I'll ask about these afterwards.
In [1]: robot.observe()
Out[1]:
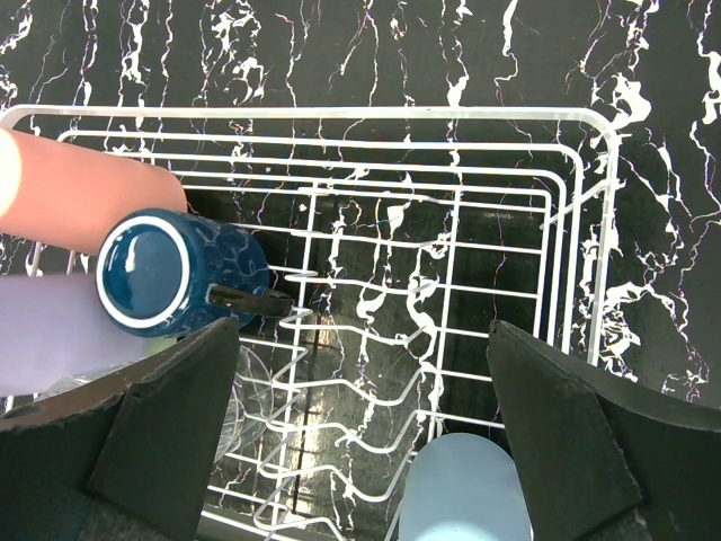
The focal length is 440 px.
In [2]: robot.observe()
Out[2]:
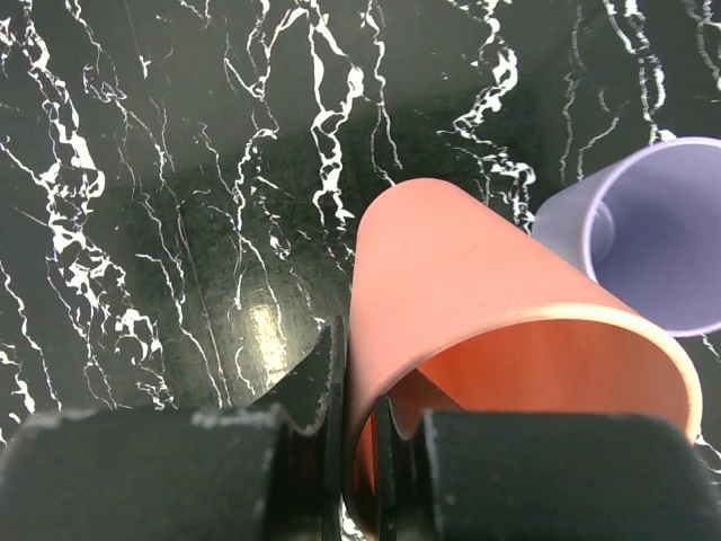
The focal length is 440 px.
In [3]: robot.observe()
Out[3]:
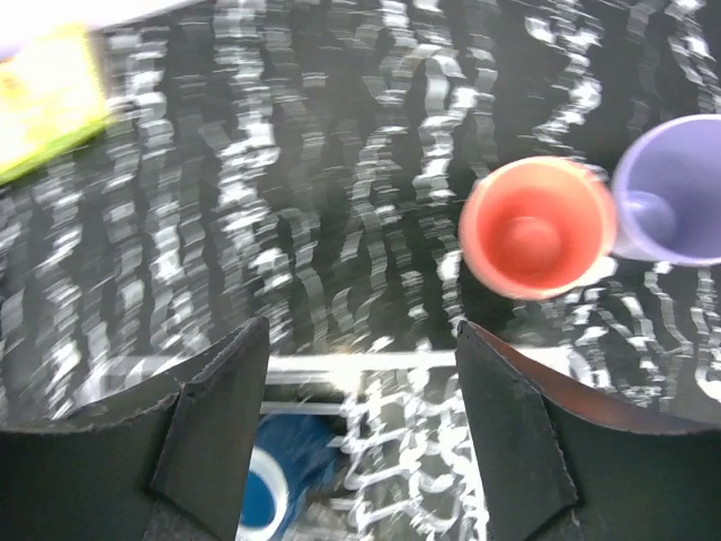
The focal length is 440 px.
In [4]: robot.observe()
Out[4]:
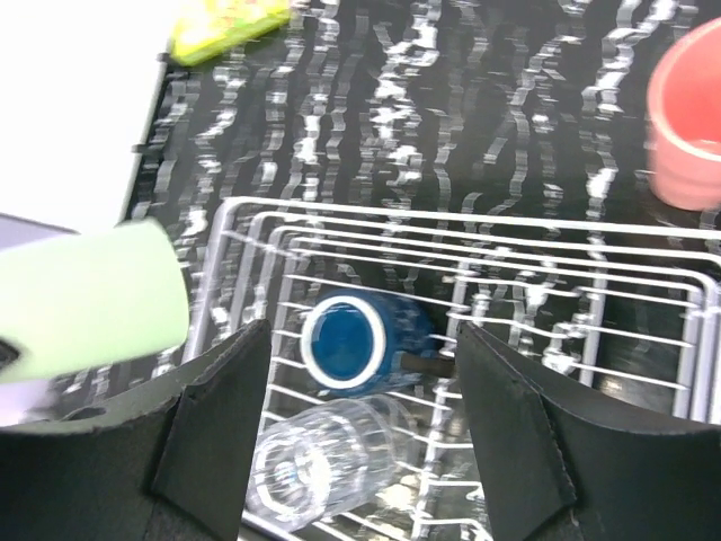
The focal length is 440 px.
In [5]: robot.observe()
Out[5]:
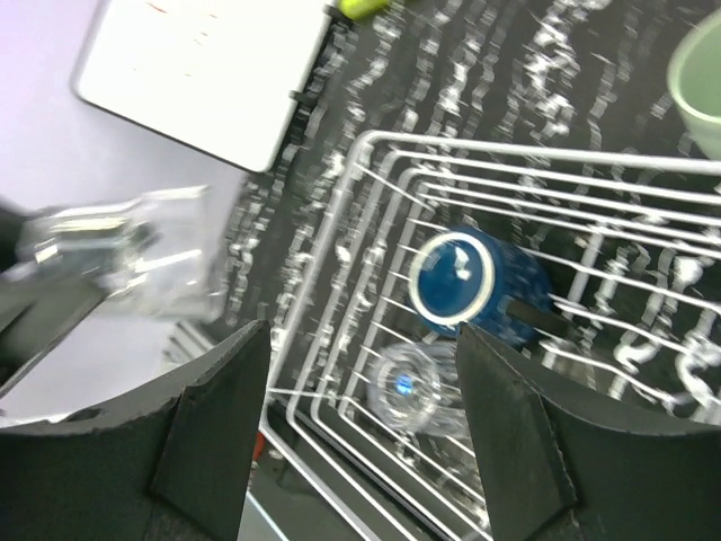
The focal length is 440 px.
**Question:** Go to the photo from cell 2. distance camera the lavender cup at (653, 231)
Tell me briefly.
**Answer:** Approximately 261 mm.

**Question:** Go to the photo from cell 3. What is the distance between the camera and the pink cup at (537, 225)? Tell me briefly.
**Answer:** Close to 397 mm.

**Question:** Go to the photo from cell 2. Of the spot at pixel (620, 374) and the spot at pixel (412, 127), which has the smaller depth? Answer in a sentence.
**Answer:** That's the spot at pixel (620, 374).

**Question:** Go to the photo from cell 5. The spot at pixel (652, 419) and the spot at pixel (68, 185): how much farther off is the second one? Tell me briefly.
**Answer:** 586 mm farther.

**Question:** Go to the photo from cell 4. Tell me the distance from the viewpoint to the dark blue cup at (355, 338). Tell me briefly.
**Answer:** About 335 mm from the camera.

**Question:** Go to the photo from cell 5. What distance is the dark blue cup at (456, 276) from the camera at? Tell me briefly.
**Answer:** 329 mm.

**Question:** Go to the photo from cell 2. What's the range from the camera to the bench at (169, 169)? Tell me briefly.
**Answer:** About 336 mm from the camera.

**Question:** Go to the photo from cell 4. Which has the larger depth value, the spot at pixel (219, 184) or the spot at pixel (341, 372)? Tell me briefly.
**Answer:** The spot at pixel (219, 184), by depth.

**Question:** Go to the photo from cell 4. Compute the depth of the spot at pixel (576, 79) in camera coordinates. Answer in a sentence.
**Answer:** I'd estimate 402 mm.

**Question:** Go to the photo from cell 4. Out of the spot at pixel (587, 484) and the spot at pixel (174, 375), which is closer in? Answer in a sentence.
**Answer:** The closer one is the spot at pixel (587, 484).

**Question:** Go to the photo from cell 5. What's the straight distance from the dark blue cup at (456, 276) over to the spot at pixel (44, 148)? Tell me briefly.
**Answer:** Best guess: 632 mm.

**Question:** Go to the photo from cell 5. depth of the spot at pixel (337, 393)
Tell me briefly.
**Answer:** Maybe 524 mm.

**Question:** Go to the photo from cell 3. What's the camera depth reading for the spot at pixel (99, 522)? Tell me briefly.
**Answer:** Maybe 61 mm.

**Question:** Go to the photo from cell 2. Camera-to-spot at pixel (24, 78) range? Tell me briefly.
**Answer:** Estimated at 336 mm.

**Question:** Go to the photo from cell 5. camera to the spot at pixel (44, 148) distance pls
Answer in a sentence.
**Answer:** That's 625 mm.

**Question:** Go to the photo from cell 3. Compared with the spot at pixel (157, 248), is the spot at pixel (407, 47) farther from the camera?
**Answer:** no

